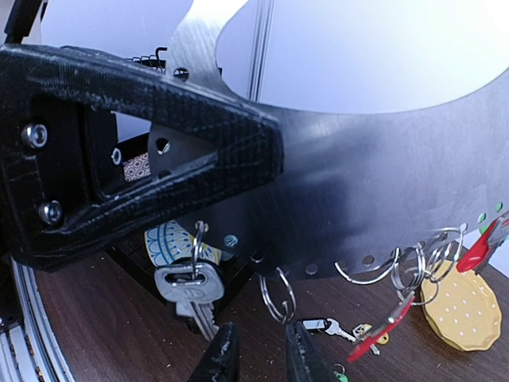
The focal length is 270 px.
Operator: Quick one: lateral offset from the jaws to the silver key located at (195,296)? Give it in centimetres. Return JSON. Use signs: + is right.
Robot: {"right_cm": -2.4}
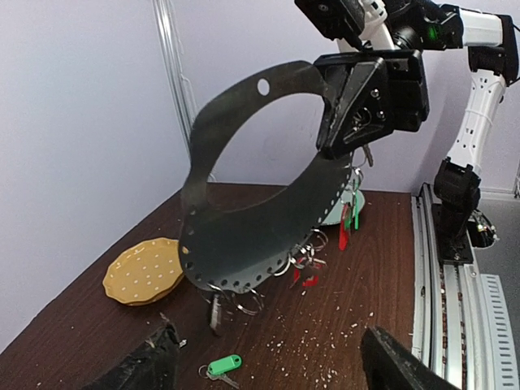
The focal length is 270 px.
Operator: Quick one: lateral offset from the jaws to the green tag located at (230,363)? Give it in centimetres. Return JSON. Positive means right.
Robot: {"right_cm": -5.5}
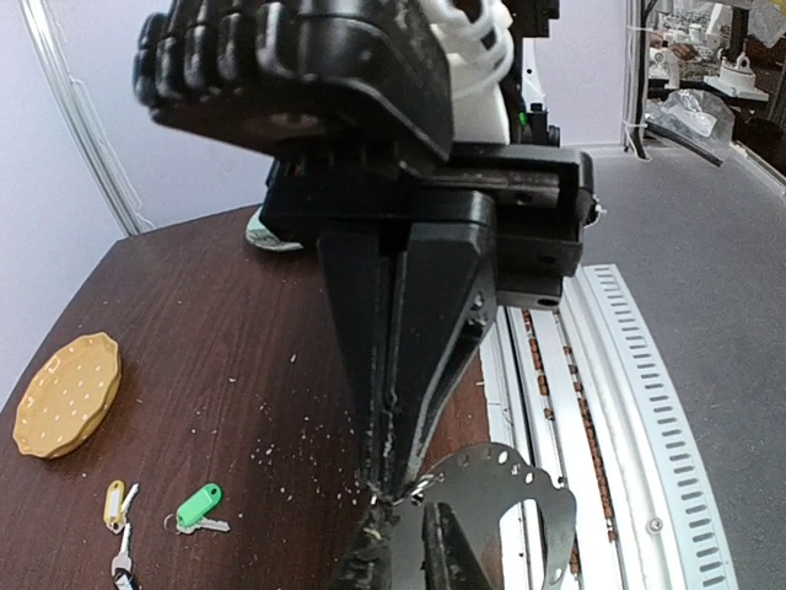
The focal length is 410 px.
Operator: Quick one: lateral offset from the jaws to the green tag located at (192,510)? Give it in centimetres. Return JSON. Count right as positive.
Robot: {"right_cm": -18.0}
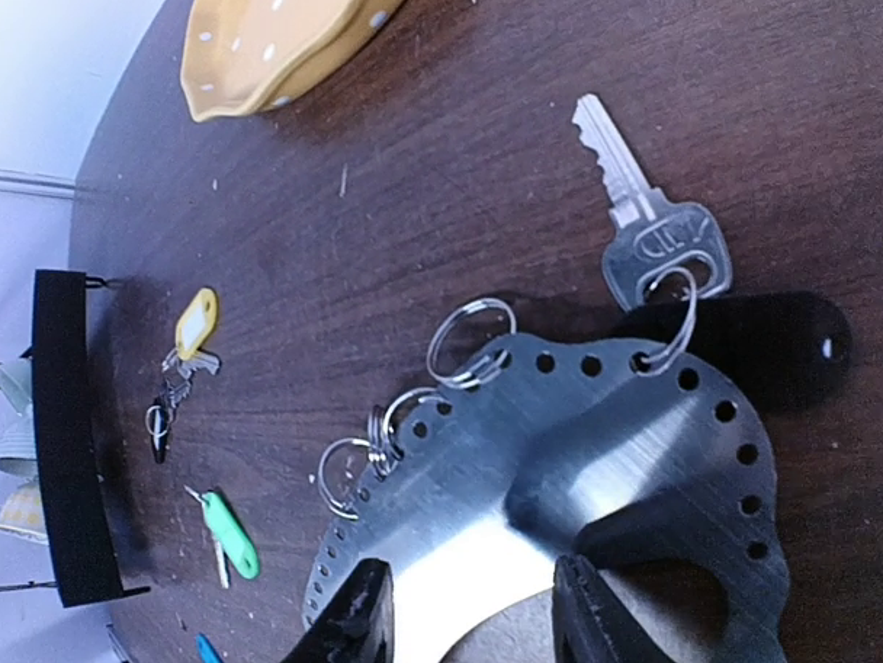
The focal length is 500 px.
Operator: Quick one: lateral offset from the jaws to the silver key located at (662,233)? Give it in centimetres. Return JSON. Positive means right.
Robot: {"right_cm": 3.8}
